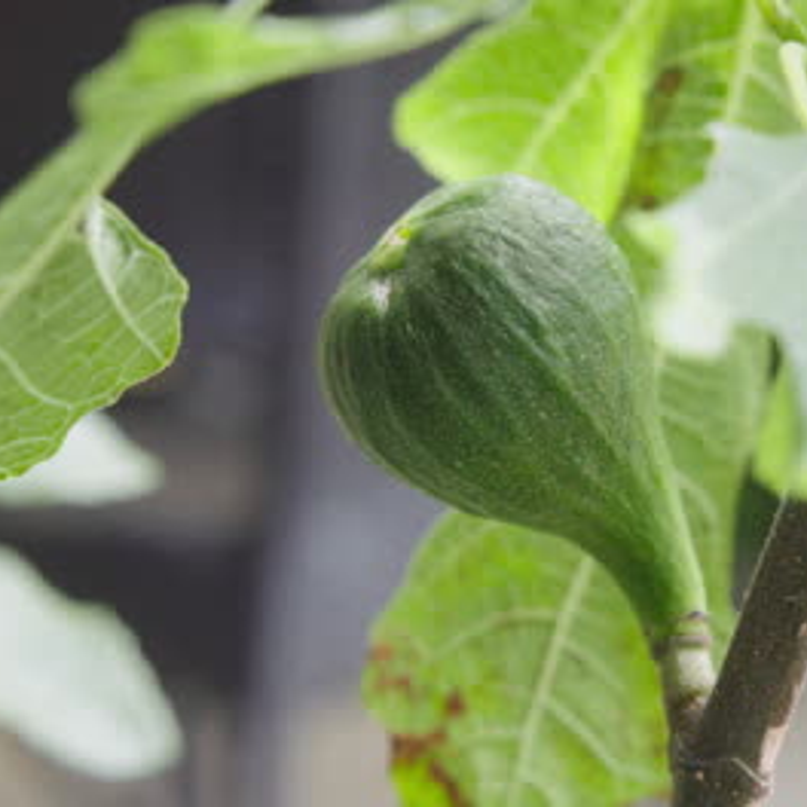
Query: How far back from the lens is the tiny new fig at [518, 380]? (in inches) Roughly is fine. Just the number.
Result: 12
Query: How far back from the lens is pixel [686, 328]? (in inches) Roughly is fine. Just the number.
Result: 9
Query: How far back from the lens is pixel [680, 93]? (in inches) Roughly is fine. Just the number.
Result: 16
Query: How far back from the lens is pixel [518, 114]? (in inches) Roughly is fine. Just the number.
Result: 17
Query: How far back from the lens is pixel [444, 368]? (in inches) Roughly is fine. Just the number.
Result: 12
